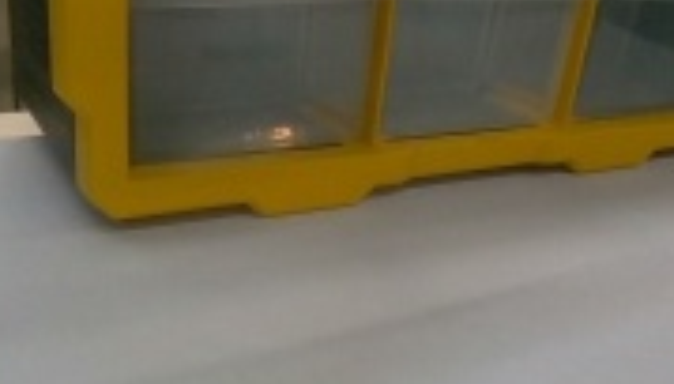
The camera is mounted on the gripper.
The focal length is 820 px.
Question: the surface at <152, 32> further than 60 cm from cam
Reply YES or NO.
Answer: NO.

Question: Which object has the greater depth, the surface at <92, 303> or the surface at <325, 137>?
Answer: surface at <325, 137>

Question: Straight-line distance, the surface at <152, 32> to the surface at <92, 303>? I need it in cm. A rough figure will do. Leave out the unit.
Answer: 11

